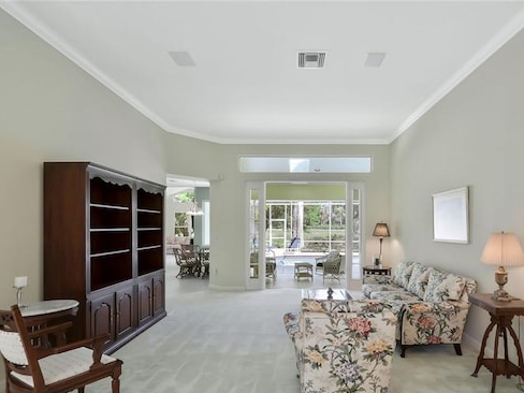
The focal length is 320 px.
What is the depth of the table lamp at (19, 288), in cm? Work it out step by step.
Opposite edges: (22, 275), (19, 307)
Physical size ≈ 26.6 cm
Size in the image = sqrt((22 - 19)^2 + (307 - 275)^2) = 32 px
Distance = focal length * physical size / size in the image = 320 * 26.6 / 32 = 266.0 cm
